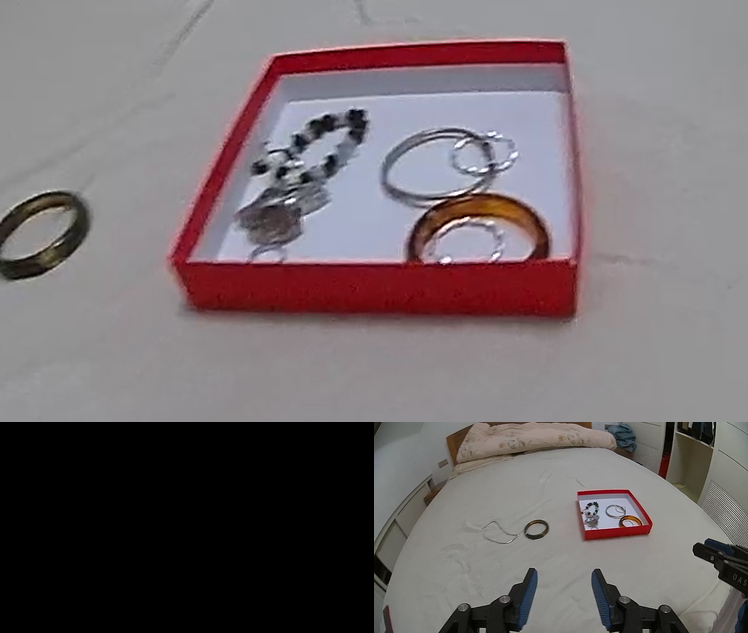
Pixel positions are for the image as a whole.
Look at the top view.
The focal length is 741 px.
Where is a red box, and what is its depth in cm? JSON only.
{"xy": [379, 291], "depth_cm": 34.4}
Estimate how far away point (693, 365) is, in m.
0.31
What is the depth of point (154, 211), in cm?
44.8
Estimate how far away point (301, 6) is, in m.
0.63
